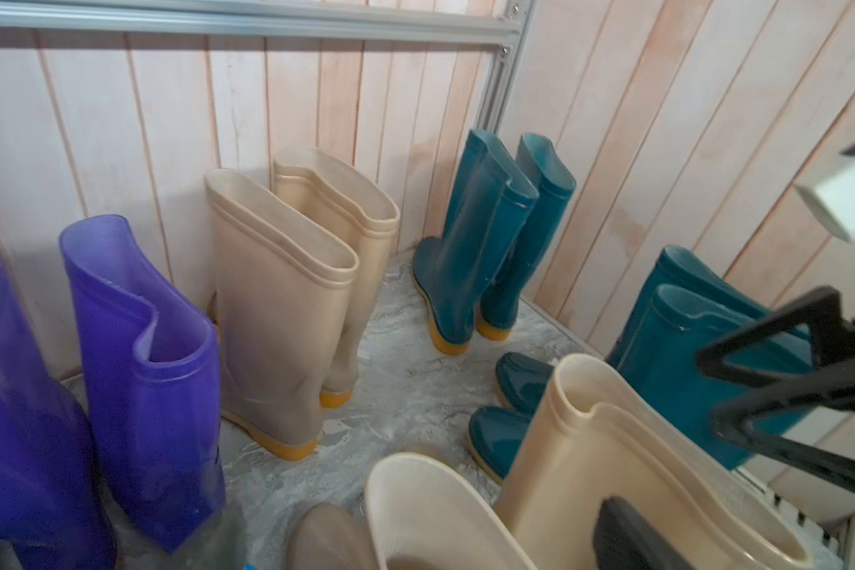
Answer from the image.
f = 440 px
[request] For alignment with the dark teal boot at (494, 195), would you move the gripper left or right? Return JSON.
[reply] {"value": "right"}
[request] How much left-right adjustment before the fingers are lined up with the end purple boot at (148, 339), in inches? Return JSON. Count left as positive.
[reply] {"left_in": 6.0}
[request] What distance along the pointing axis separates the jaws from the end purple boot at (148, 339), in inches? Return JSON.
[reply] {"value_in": 5.5}
